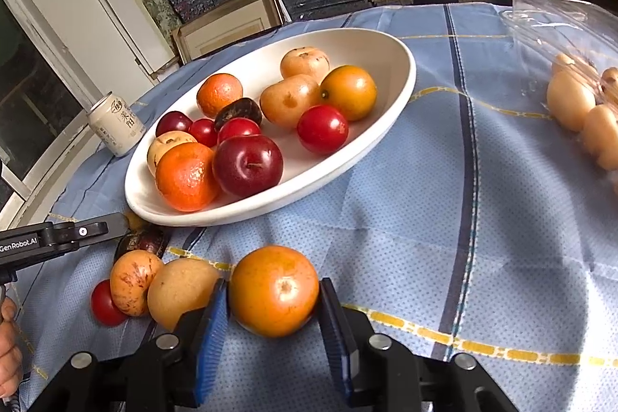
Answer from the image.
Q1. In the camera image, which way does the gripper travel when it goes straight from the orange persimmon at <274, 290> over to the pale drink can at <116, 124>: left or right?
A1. left

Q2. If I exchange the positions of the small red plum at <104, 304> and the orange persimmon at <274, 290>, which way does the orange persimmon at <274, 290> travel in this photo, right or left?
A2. left

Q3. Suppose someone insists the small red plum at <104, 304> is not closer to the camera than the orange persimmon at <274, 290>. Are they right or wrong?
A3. right

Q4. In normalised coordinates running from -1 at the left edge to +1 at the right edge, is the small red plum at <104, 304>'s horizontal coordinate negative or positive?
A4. negative

